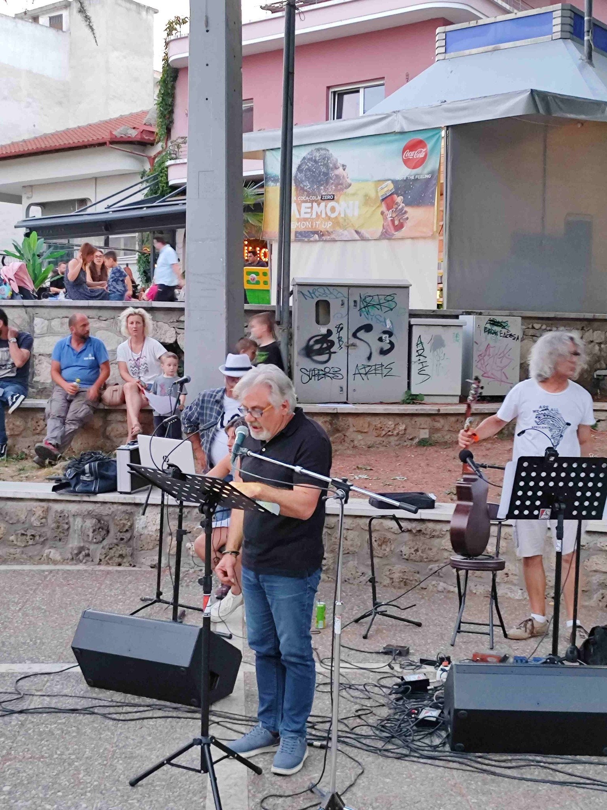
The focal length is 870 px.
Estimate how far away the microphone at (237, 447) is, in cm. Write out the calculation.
Opposite edges: (241, 424), (234, 466)
Real span parallel to the image plane ≈ 17.6 cm
Span in pixels = √((241 - 234)² + (466 - 424)²) = 43 px
Depth = focal length × real span / span in pixels = 870 × 17.6 / 43 = 356.1 cm
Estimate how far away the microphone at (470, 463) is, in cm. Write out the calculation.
Opposite edges: (466, 449), (482, 479)
Real span parallel to the image plane ≈ 21.2 cm
Span in pixels = √((482 - 466)² + (479 - 449)²) = 34 px
Depth = focal length × real span / span in pixels = 870 × 21.2 / 34 = 542.5 cm
